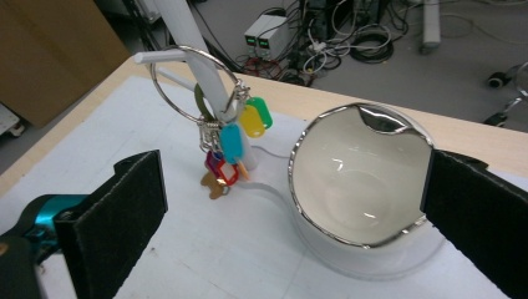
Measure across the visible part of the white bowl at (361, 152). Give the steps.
True span: about 16.3 cm
Opposite edges: (354, 103), (373, 278)
Span in the image = sqrt((373 - 354)^2 + (278 - 103)^2) = 176 px
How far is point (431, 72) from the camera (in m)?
1.265
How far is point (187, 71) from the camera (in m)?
0.548
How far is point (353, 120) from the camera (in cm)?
25.4
